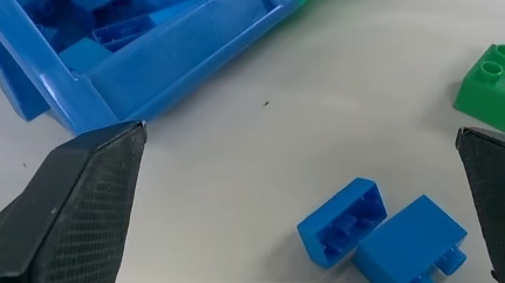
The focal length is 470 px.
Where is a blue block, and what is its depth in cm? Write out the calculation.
Position in the image: (349, 215)
Edges: (307, 252), (379, 194)
Apparent size = sqrt((379 - 307)**2 + (252 - 194)**2) = 92 px
Physical size ~ 3.2 cm
Distance from the camera = focal length * physical size / apparent size = 470 * 3.2 / 92 = 16.3 cm
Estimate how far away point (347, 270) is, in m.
0.157
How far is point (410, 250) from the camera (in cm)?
14.6
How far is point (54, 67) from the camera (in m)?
0.158
